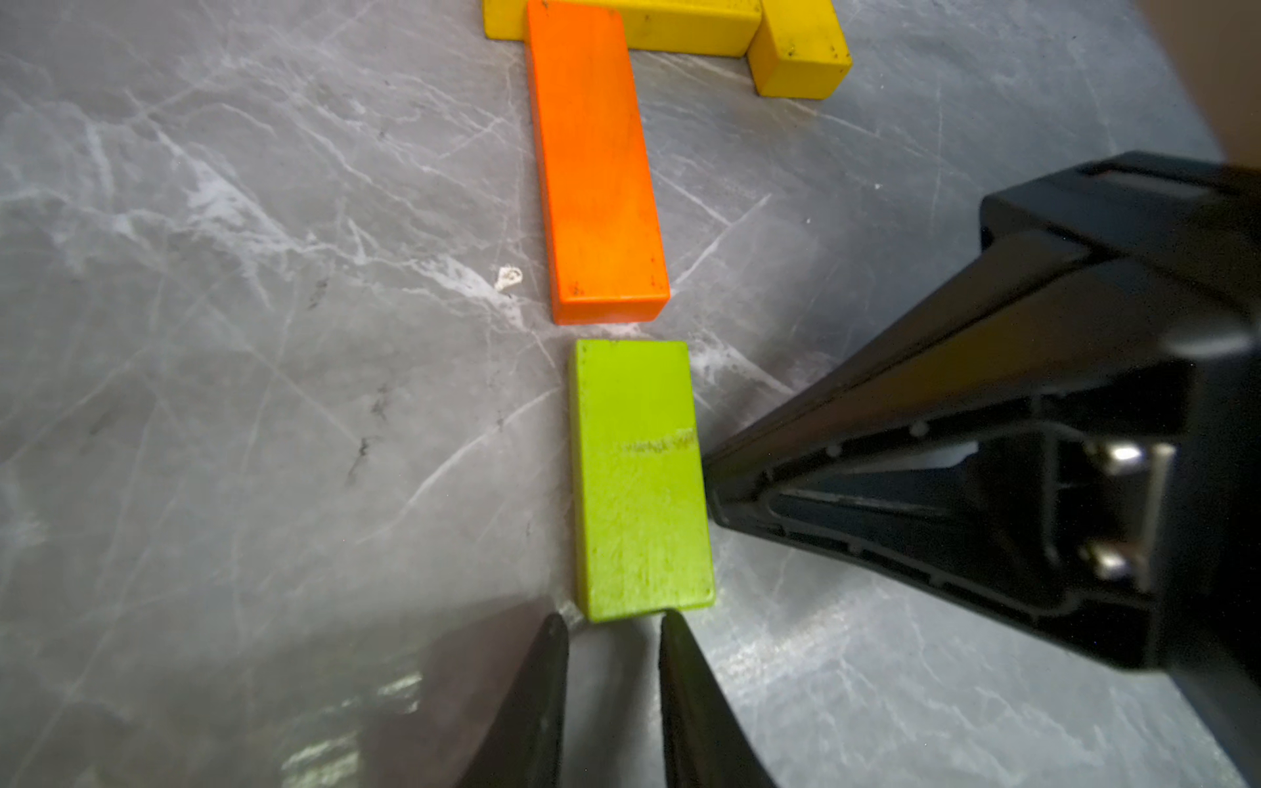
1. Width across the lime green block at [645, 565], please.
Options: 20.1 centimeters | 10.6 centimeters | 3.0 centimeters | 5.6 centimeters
3.0 centimeters
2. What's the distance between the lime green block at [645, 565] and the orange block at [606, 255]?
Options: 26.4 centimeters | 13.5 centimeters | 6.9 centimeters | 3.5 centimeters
6.9 centimeters
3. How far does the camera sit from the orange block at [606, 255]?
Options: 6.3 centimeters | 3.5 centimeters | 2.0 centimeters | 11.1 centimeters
11.1 centimeters
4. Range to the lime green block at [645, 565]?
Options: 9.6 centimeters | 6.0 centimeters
9.6 centimeters
